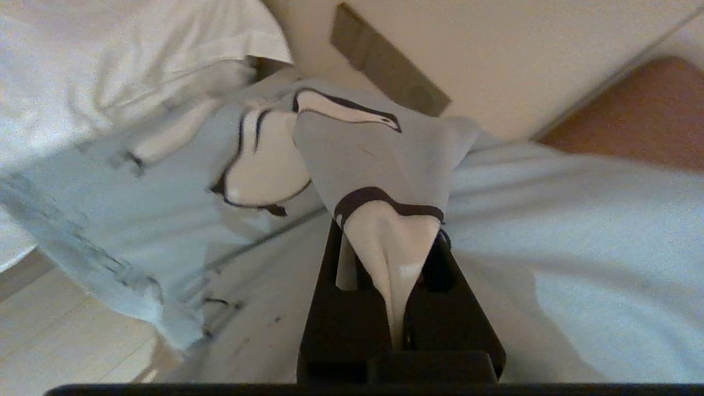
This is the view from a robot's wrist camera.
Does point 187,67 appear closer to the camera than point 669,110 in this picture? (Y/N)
N
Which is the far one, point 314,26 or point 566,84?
Point 314,26
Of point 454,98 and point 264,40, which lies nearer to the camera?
Point 454,98
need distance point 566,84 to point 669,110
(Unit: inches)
4.5 inches
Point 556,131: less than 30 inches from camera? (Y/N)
Y
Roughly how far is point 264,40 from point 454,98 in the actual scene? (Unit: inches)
16.3 inches
